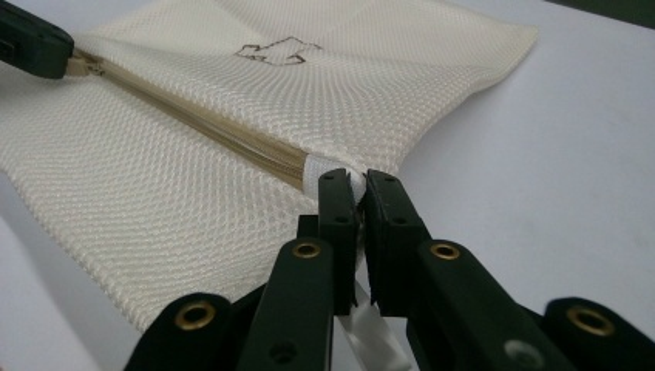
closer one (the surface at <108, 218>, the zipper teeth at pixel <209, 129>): surface at <108, 218>
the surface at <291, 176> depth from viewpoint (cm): 12.5
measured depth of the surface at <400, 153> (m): 0.126
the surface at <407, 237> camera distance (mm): 74
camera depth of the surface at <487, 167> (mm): 200
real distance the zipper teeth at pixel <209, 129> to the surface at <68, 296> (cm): 9.6
